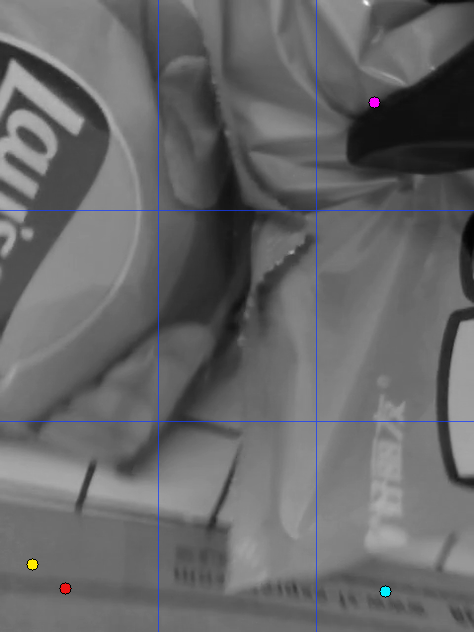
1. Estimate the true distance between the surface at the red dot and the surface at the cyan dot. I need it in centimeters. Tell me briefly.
Estimated: 12.2 centimetres.
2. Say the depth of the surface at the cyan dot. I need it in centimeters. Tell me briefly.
Its depth is about 23.2 centimetres.
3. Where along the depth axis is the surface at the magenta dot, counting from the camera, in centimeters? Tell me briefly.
Maybe 10.5 centimetres.
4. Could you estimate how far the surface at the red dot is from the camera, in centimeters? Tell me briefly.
It's roughly 18.3 centimetres from the lens.
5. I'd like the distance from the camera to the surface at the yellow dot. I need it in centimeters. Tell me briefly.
Maybe 18.7 centimetres.
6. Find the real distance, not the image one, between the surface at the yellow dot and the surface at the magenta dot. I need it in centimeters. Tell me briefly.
approx 16.7 centimetres
